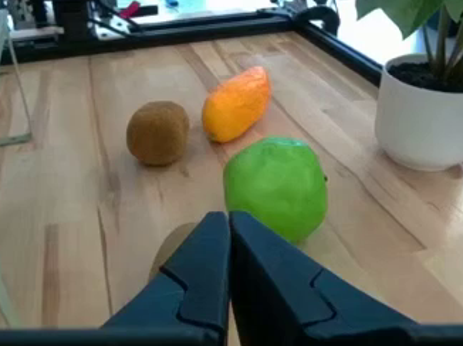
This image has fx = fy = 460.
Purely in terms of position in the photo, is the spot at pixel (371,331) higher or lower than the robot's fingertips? Lower
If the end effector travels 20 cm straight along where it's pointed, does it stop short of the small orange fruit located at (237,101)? Yes
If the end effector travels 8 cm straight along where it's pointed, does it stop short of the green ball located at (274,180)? Yes
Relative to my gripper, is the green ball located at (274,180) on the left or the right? right
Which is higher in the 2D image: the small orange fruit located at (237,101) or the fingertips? The small orange fruit located at (237,101)
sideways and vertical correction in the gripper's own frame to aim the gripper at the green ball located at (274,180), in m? right: 0.045, down: 0.068
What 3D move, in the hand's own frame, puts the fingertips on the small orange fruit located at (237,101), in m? right: 0.036, down: 0.055, forward: 0.361
